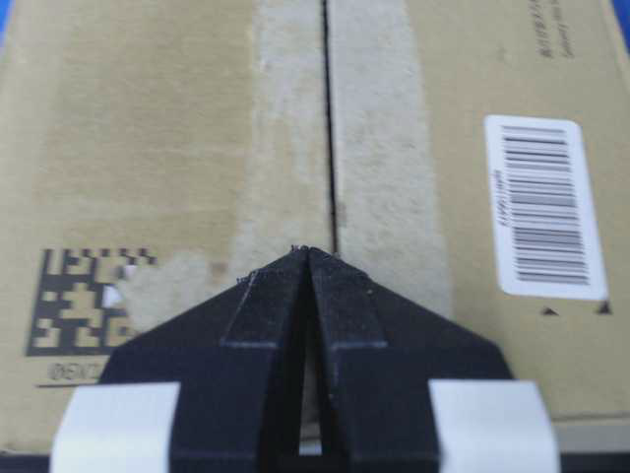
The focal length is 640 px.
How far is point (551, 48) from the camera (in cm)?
22.4
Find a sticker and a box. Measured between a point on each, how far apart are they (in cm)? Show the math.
Sticker: pixel (547, 248), depth ≈ 18.8 cm
Box: pixel (164, 148), depth ≈ 19.8 cm
Offset in the image plane ≈ 11.9 cm
Depth offset = 19.8 - 18.8 = 1.0 cm
Total distance = √(offset in the image plane² + depth offset²) = √(11.9² + 1.0²) = 11.9 cm
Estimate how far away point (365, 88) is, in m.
0.210
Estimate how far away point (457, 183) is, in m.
0.195
